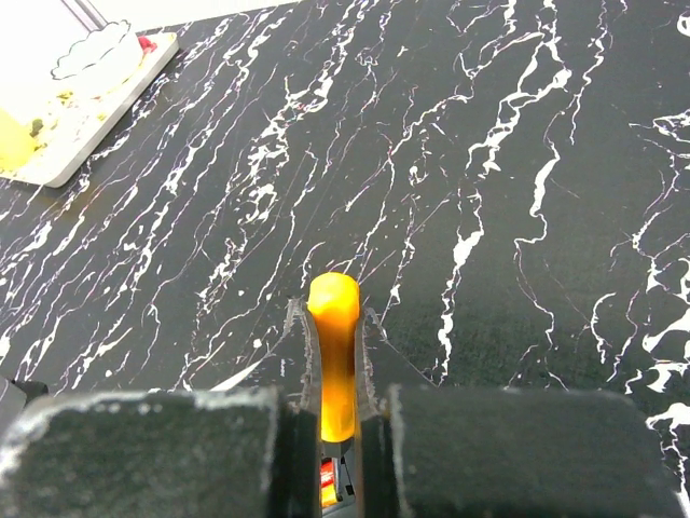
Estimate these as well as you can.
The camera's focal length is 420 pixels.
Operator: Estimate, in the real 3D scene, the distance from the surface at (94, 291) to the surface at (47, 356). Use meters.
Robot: About 0.067 m.
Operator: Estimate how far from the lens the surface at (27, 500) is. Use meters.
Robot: About 0.033 m.
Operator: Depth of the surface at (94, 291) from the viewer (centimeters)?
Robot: About 39.4 cm.
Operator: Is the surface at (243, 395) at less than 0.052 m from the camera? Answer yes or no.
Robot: Yes.
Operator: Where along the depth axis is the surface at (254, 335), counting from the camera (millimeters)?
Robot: About 299 mm.
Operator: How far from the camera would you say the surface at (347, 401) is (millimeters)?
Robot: About 136 mm.
